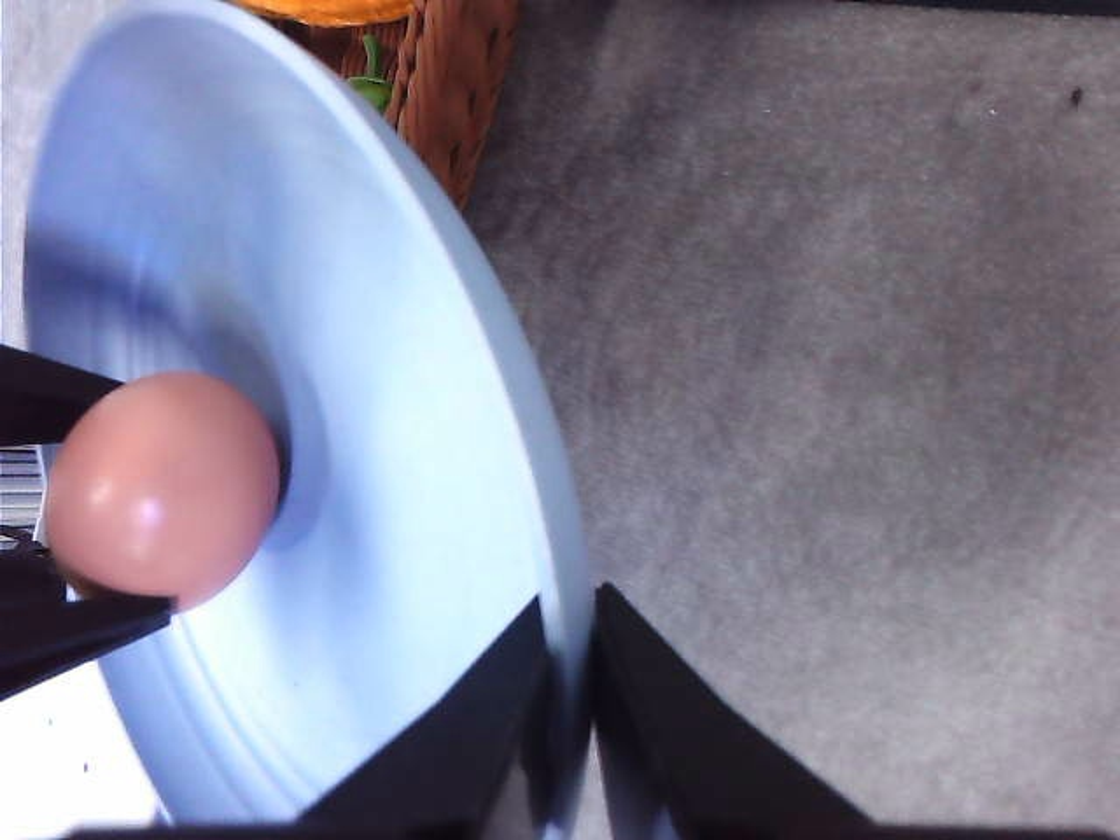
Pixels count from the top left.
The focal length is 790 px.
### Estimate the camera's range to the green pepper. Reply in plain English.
The green pepper has a depth from the camera of 28.3 centimetres.

